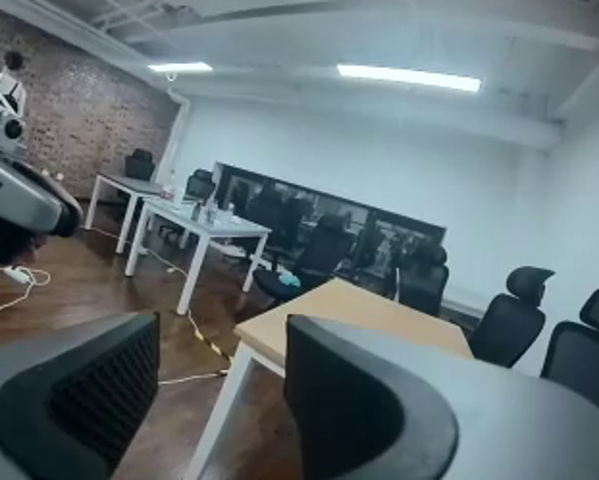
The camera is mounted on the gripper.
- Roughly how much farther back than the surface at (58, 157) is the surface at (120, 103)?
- 0.42m
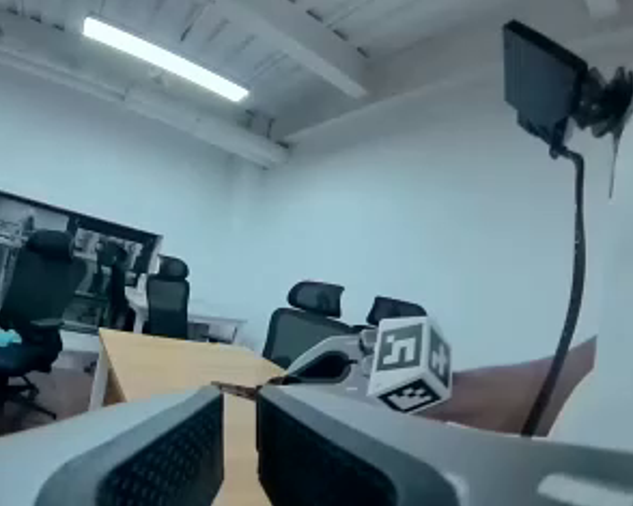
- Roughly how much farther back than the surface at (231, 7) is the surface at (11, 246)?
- 0.60m
